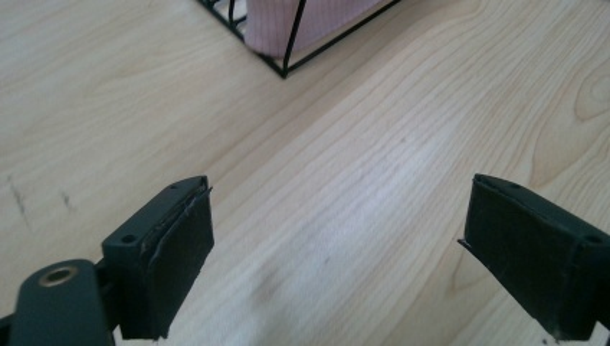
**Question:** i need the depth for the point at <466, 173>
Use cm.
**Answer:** approximately 16.3 cm

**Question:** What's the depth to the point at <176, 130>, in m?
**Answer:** approximately 0.187 m

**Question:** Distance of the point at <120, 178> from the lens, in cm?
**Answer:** approximately 17.4 cm

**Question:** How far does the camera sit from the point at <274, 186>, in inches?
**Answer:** approximately 6.5 in

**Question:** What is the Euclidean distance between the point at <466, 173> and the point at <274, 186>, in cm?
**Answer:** approximately 10.2 cm

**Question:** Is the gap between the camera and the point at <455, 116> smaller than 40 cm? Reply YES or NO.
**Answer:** YES

